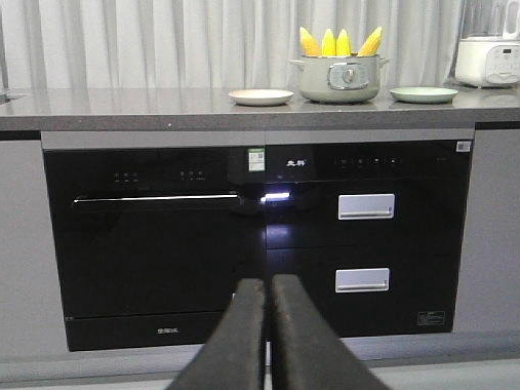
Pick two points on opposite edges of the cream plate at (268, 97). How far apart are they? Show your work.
True size ≈ 17.5 cm
Edges: (231, 97), (291, 97)
Size in pixels = 291 - 231 = 60 px
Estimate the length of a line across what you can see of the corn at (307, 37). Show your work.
True size ≈ 9.1 cm
Edges: (303, 27), (314, 55)
Size in pixels = sqrt((314 - 303)^2 + (55 - 27)^2) = 30 px
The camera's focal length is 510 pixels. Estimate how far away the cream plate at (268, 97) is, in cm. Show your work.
Depth = focal length * true size / size in pixels = 510 * 17.5 / 60 = 148.8 cm
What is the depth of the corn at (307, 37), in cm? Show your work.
Depth = focal length * true size / size in pixels = 510 * 9.1 / 30 = 154.7 cm
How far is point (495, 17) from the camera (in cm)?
182.8
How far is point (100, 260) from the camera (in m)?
1.429
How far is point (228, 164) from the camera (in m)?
1.391
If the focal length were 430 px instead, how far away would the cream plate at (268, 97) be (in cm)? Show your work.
Depth = focal length * true size / size in pixels = 430 * 17.5 / 60 = 125.4 cm
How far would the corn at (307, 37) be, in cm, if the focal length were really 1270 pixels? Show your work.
Depth = focal length * true size / size in pixels = 1270 * 9.1 / 30 = 385.2 cm
